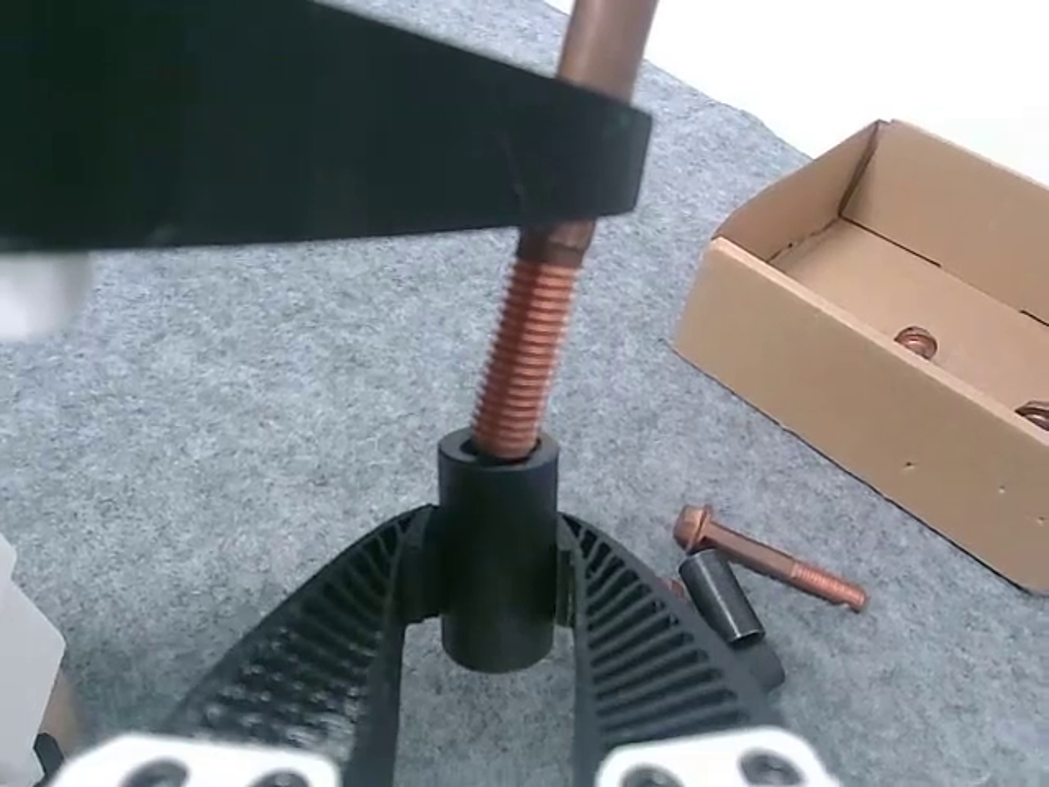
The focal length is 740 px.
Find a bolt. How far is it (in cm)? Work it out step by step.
Location: (697, 532)
Endpoints: (679, 519), (835, 602)
Size in pixels = √((835 − 679)² + (602 − 519)²) = 177 px
Physical size ≈ 6.6 cm
Depth = focal length × physical size ÷ size in pixels = 740 × 6.6 ÷ 177 = 27.6 cm
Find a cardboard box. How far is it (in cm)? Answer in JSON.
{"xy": [902, 230], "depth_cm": 44.2}
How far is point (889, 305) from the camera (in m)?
0.410
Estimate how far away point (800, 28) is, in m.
0.501
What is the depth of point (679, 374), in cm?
35.6
